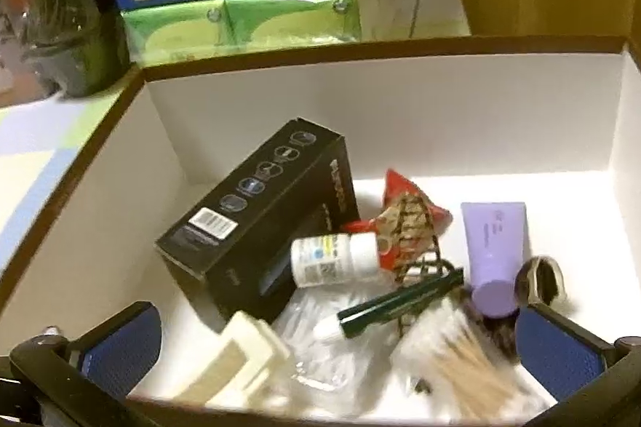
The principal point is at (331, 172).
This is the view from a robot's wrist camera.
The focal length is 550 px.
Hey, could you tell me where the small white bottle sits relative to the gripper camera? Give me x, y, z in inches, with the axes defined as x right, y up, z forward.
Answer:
-0.2, -1.8, 11.7
